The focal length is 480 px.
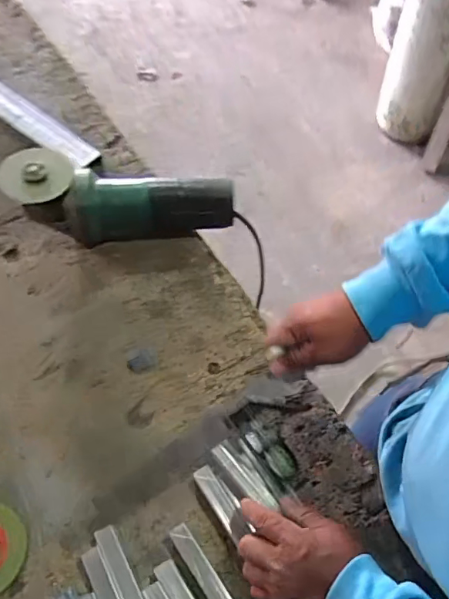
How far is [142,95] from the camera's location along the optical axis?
195.5cm

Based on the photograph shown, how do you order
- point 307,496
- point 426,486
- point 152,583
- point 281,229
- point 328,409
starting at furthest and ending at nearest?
point 281,229
point 328,409
point 307,496
point 152,583
point 426,486

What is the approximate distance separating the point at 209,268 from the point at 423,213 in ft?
4.20

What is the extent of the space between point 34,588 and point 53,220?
43.0cm

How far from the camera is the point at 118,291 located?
2.114 feet

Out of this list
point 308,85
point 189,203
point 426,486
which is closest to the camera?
point 426,486

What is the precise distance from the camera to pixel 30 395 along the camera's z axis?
57.6cm

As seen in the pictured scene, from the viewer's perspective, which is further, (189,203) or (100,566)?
(189,203)

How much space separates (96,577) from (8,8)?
89.4 centimetres

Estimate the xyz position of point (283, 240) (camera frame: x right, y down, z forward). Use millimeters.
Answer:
(193, -156, 1592)

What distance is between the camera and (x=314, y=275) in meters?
1.55

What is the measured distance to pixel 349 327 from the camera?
0.44 meters

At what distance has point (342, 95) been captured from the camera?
193.2cm

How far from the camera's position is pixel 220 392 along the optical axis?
565 mm

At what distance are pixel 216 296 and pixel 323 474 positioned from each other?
263 millimetres

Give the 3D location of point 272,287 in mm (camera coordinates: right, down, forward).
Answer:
(151, -14, 1518)

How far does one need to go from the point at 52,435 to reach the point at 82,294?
7.23 inches

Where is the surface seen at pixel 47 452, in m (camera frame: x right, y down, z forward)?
(-0.199, 0.178, 0.533)

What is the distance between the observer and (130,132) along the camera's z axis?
1.83 m

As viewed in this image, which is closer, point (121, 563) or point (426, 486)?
point (426, 486)

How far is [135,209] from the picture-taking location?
64.5cm

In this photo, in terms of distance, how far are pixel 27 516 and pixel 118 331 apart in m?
0.24
